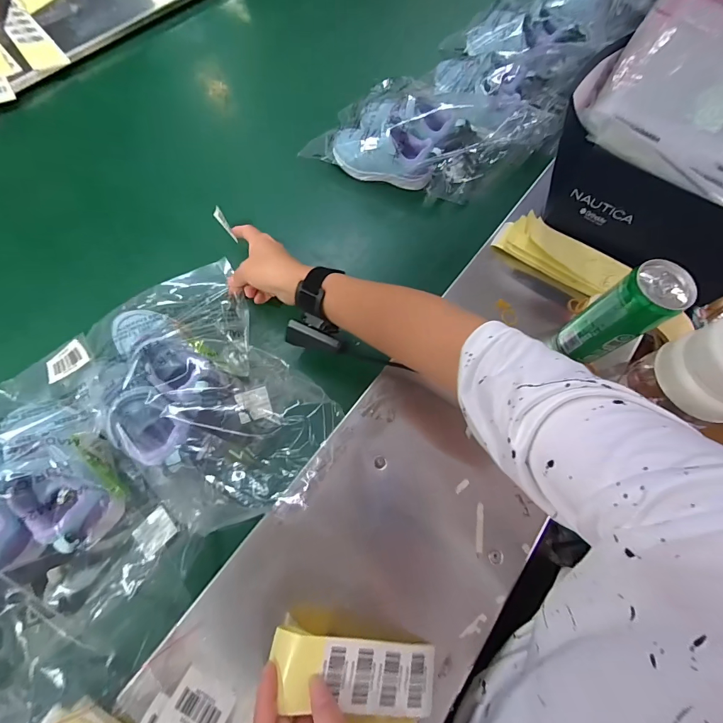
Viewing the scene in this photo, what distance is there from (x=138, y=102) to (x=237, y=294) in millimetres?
468

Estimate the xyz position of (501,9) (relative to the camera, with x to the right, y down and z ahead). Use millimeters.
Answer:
(252, -633, 605)

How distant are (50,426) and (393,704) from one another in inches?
15.78

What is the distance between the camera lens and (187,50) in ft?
2.228

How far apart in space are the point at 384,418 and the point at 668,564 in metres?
0.280

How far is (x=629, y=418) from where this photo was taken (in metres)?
0.213

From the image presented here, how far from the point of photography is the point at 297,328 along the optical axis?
42.3 cm

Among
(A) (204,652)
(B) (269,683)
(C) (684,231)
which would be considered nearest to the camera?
(B) (269,683)

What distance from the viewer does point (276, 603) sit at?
1.213 ft

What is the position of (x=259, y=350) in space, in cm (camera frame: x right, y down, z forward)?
(-12.9, -1.6, 46.9)

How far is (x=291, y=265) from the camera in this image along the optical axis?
424mm

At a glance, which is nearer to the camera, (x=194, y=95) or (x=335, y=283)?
(x=335, y=283)

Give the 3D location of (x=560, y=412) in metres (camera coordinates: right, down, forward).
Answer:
(0.130, 0.032, 0.233)

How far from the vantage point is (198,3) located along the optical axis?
0.693m

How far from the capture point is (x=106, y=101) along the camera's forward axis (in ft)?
2.018

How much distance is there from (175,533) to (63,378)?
0.639 ft

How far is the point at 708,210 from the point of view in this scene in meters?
0.374

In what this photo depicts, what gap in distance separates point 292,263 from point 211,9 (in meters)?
0.668

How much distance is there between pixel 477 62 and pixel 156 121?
0.563m

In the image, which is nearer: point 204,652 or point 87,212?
point 204,652

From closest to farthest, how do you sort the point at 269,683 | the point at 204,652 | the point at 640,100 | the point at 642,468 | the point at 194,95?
1. the point at 642,468
2. the point at 269,683
3. the point at 204,652
4. the point at 640,100
5. the point at 194,95

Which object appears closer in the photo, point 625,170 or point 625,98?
point 625,170

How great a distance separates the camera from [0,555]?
348 mm
